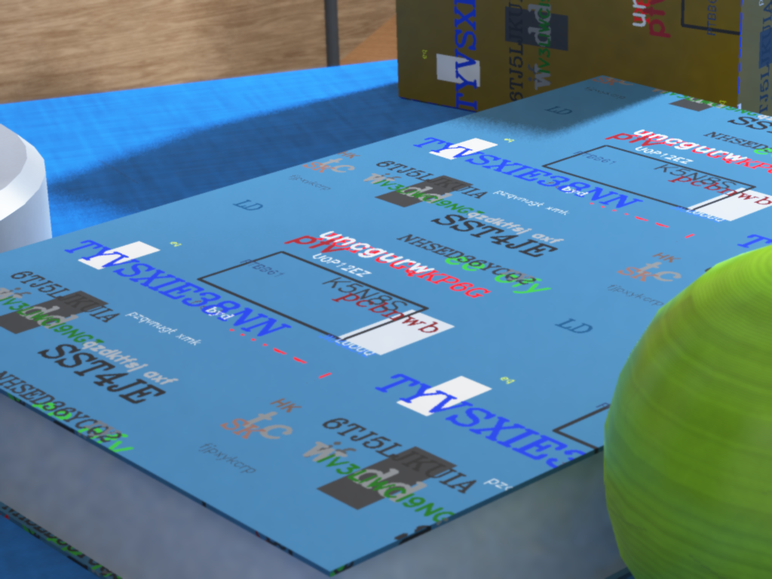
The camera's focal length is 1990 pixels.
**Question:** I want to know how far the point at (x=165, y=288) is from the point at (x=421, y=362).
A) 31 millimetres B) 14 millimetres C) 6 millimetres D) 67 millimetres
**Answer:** D) 67 millimetres

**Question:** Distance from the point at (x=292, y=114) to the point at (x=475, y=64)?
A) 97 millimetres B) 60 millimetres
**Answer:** B) 60 millimetres

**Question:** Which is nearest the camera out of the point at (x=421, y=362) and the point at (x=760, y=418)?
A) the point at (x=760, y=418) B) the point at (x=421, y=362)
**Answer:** A) the point at (x=760, y=418)

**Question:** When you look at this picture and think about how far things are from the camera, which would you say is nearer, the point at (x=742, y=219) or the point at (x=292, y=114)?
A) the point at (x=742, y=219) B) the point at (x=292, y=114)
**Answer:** A) the point at (x=742, y=219)

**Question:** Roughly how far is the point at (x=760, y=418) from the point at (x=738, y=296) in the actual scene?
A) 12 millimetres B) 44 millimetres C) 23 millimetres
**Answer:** C) 23 millimetres

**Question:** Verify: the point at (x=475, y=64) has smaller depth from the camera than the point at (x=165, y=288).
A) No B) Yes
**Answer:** A) No

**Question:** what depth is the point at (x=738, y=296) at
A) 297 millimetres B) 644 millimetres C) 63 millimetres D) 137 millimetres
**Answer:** A) 297 millimetres

